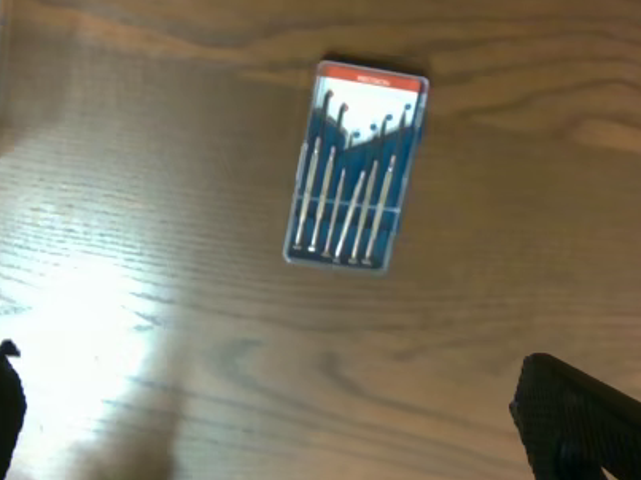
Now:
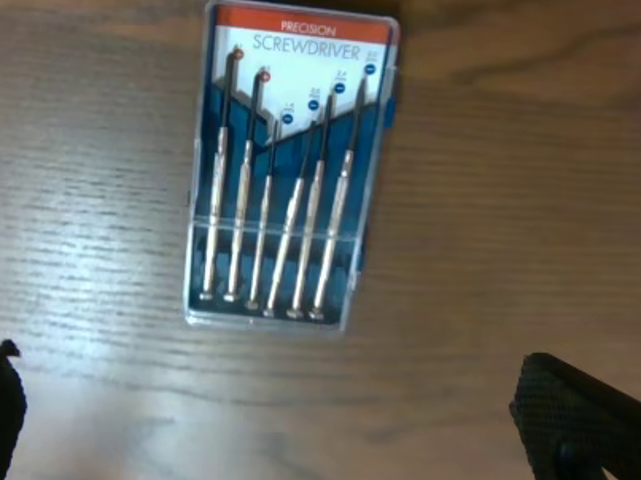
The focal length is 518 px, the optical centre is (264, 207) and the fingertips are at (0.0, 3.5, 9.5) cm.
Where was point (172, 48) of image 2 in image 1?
[289, 88]
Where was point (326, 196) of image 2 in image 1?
[378, 183]
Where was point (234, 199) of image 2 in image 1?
[321, 182]
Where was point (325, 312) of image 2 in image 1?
[372, 260]
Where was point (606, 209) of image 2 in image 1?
[546, 198]
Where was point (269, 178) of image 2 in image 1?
[344, 170]
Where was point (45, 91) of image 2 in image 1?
[207, 110]
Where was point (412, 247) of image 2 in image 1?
[428, 219]
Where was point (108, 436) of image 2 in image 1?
[212, 354]
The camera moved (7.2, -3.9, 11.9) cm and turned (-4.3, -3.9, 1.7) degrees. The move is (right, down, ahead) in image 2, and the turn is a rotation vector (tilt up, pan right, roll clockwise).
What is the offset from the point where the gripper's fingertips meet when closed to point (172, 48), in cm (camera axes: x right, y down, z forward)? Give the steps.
Same point in image 1: (289, 88)
Lens distortion: small
With the camera's turn undone = (289, 88) rotated by (4.3, 3.9, -1.7) degrees = (321, 44)
Parallax in x = 321 - 172 = 149 px
Pixels from centre = 321 - 264 = 57 px
Depth = (focal length × move right - pixels from centre × move ahead) / parallax = (518 × 7.2 - 57 × 11.9) / 149 = (3729.6 - 678.3) / 149 = 3051.3 / 149 = 20.5 cm
Right of the camera = (x - centre x) × depth / focal length = (172 - 264) × 20.5 / 518 = -3.6 cm
Down from the camera = (y - centre y) × depth / focal length = (48 - 207) × 20.5 / 518 = -6.3 cm
Offset = (right, down, depth) - fingertips = (-3.6, -6.3, 20.5) - (0.0, 3.5, 9.5) = (-3.6, -9.8, 11.0) cm
Between the fingers? no
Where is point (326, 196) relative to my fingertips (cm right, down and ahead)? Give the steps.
Same point in image 1: (378, 183)
Lens distortion: small
With the camera's turn undone = (378, 183) rotated by (4.3, 3.9, -1.7) degrees = (415, 139)
Parallax in x = 415 - 326 = 89 px
Pixels from centre = 415 - 264 = 151 px
Depth = (focal length × move right - pixels from centre × move ahead) / parallax = (518 × 7.2 - 151 × 11.9) / 89 = (3729.6 - 1796.9) / 89 = 1932.7 / 89 = 21.7 cm
Right of the camera = (x - centre x) × depth / focal length = (326 - 264) × 21.7 / 518 = 2.6 cm
Down from the camera = (y - centre y) × depth / focal length = (196 - 207) × 21.7 / 518 = -0.5 cm
Offset = (right, down, depth) - fingertips = (2.6, -0.5, 21.7) - (0.0, 3.5, 9.5) = (2.6, -4.0, 12.2) cm
Between the fingers? no
